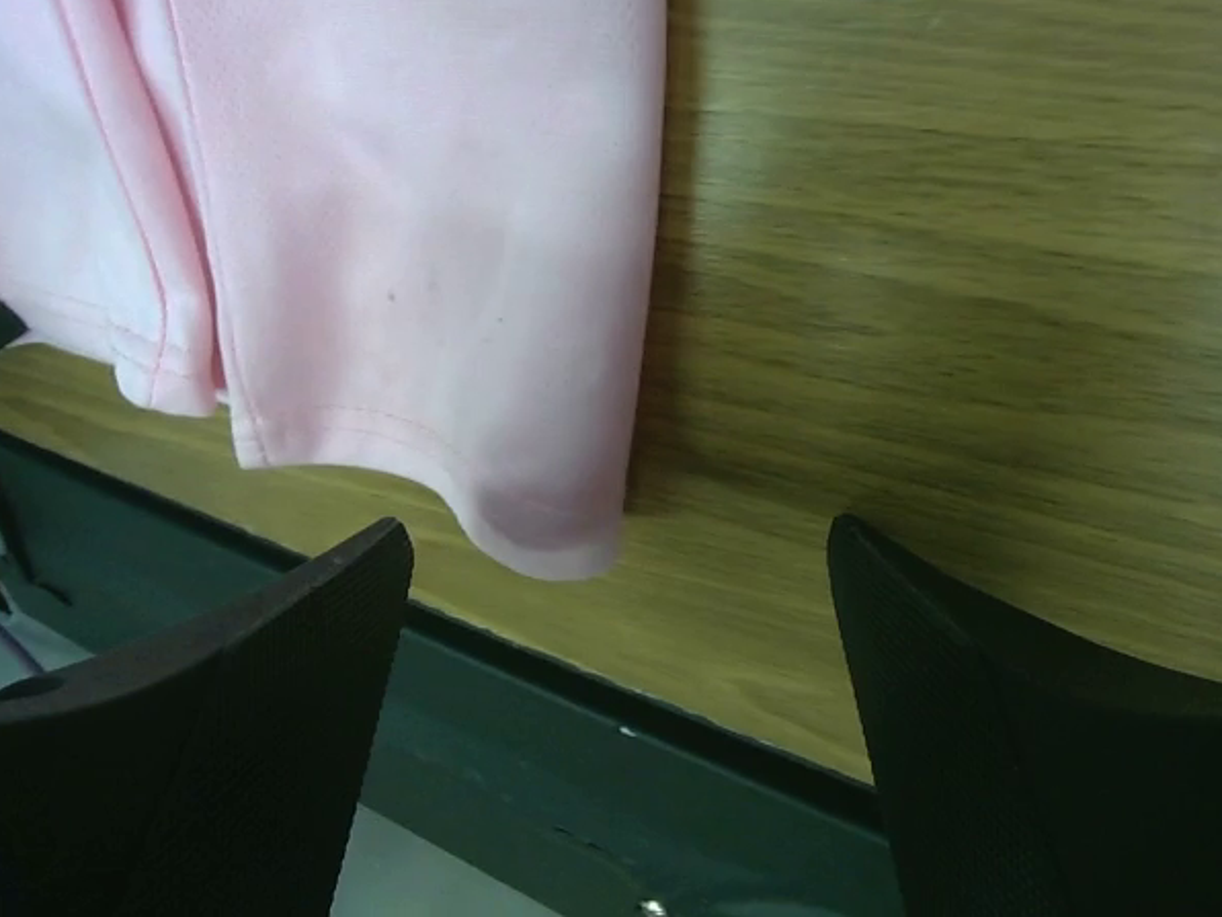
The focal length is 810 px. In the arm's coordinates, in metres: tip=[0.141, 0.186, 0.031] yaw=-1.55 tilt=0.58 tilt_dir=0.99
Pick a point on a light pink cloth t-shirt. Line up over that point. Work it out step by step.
Light pink cloth t-shirt: pixel (324, 179)
Going straight down, the gripper lands at: (665, 477)
Offset right in the image ≈ -0.074 m
Offset up in the image ≈ 0.054 m
Image right, in the arm's axes = (cos(yaw), sin(yaw)) = (cos(-1.55), sin(-1.55)) = (0.021, -1.000)
Image up, in the arm's axes = (-sin(yaw), cos(yaw)) = (1.000, 0.021)
Move = offset right × image right + offset up × image up = -0.074 × (0.021, -1.000) + 0.054 × (1.000, 0.021) = (0.052, 0.075) m
New position = tip + move = (0.141, 0.186) + (0.052, 0.075) = (0.193, 0.261) m
Distance to move = √(0.052² + 0.075²) = 0.091 m
Lined up to begin with (within 0.02 m)? 0.091 ≥ 0.02, so no
